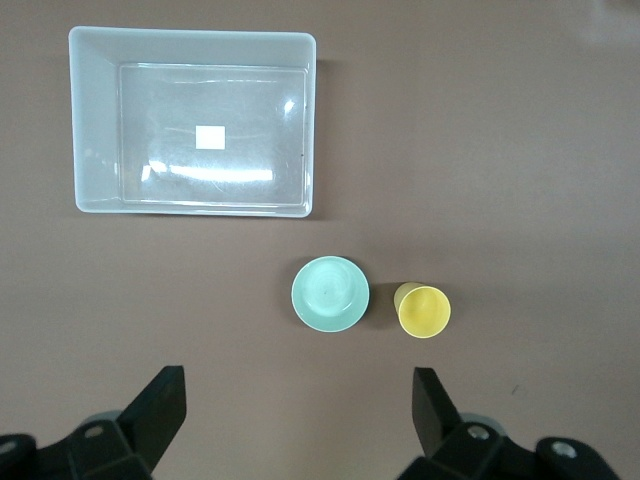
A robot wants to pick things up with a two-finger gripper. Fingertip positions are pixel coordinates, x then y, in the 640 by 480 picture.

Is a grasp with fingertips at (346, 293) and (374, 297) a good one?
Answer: Yes

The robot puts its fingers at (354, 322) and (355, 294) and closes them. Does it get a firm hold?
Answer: No

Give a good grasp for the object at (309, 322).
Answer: [[349, 288], [372, 284]]

